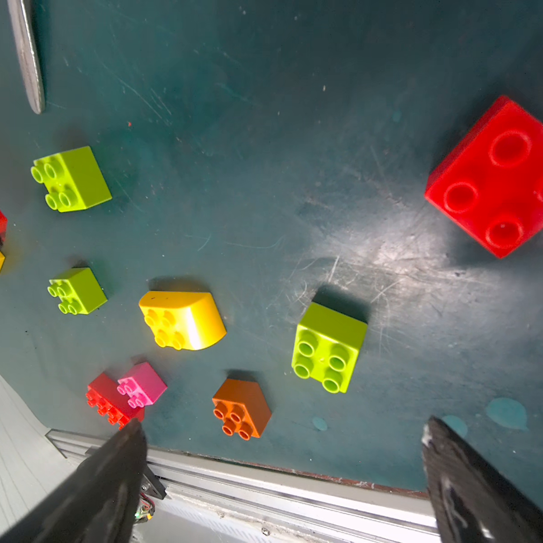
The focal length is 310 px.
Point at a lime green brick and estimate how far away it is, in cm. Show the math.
Location: (331, 334)
Endpoints: (315, 379), (337, 312)
Size in the image = √((337 − 315)² + (379 − 312)²) = 71 px
Actual size ≈ 3.5 cm
Depth = focal length × actual size / size in the image = 310 × 3.5 / 71 = 15.3 cm
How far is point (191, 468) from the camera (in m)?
0.346
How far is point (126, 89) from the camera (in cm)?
15.6
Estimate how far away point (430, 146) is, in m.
0.107
